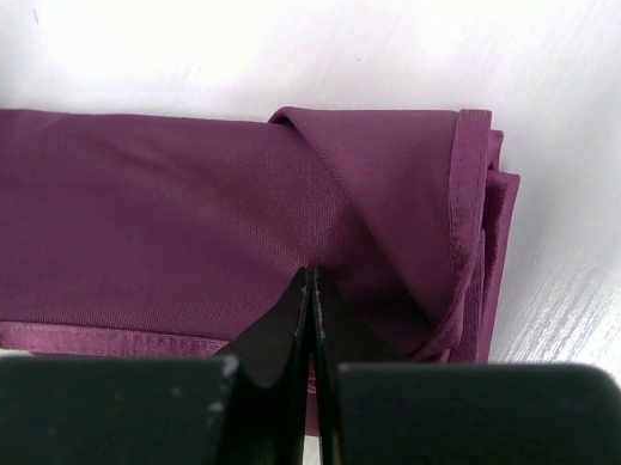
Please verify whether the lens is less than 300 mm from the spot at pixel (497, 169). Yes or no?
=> yes
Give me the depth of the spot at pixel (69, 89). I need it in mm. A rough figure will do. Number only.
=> 188
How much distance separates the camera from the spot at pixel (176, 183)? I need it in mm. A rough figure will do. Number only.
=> 155
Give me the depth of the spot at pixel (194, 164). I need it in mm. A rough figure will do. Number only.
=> 154
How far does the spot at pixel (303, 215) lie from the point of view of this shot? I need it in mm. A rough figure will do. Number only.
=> 144
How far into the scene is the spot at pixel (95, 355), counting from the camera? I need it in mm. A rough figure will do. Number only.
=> 153
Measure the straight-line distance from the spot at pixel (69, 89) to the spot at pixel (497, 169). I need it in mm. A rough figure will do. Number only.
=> 165
